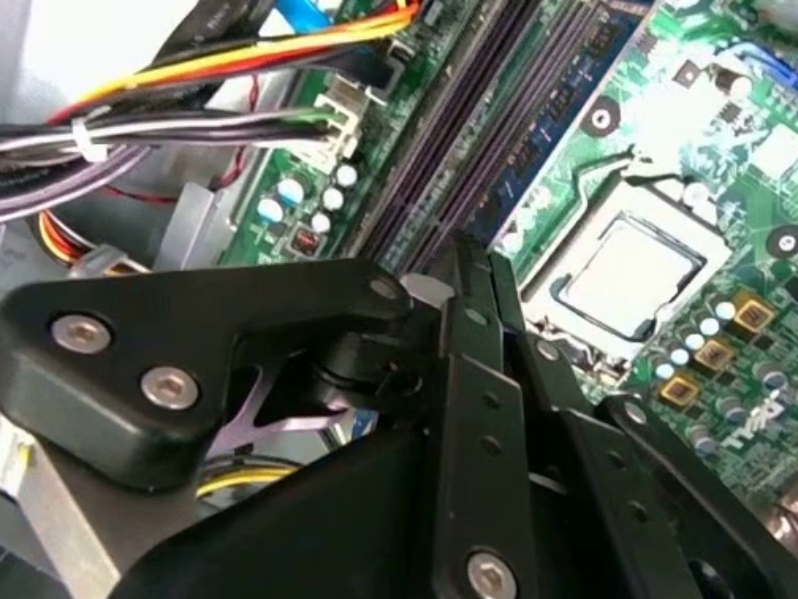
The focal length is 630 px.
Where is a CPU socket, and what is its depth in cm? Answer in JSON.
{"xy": [637, 257], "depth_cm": 20.1}
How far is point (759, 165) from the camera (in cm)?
18.9
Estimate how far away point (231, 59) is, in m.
0.133
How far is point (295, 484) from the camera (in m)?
0.075
